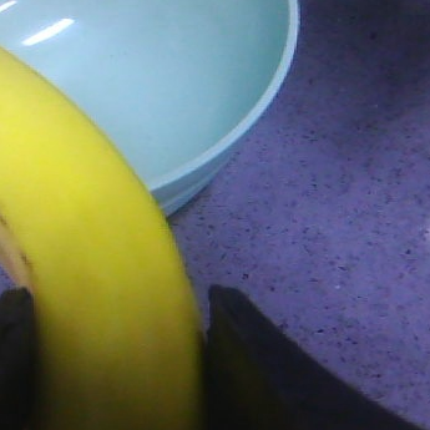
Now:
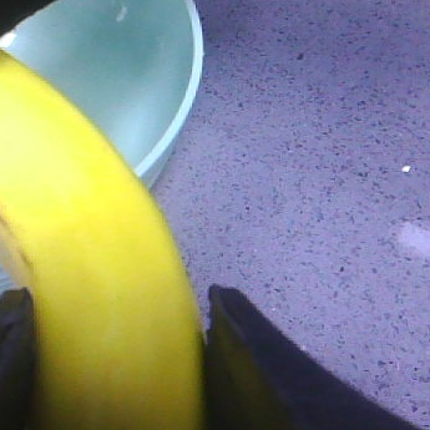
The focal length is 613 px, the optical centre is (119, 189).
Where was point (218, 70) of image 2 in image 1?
hidden
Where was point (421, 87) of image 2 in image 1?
out of view
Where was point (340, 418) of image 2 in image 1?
on the gripper
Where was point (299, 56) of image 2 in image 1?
[372, 35]
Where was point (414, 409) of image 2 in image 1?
out of view
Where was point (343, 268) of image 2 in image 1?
[410, 251]
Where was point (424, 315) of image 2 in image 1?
out of view
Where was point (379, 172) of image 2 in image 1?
out of view
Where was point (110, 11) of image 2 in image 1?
out of view
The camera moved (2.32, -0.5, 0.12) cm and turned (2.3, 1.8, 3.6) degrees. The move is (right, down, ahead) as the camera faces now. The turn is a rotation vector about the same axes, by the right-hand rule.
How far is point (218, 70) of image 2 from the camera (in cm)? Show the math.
In image 1: hidden, so can't triangulate
Depth by eye ≈ 35.8 cm
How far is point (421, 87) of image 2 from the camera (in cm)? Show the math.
In image 1: out of view, so can't triangulate
Depth by eye ≈ 35.2 cm
